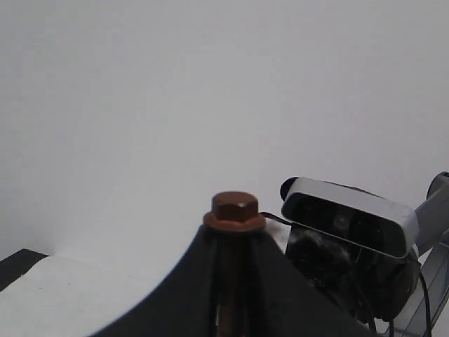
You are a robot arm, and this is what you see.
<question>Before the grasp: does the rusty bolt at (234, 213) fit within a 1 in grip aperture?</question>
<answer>yes</answer>
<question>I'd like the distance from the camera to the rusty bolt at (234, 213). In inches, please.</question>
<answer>4.2 in</answer>
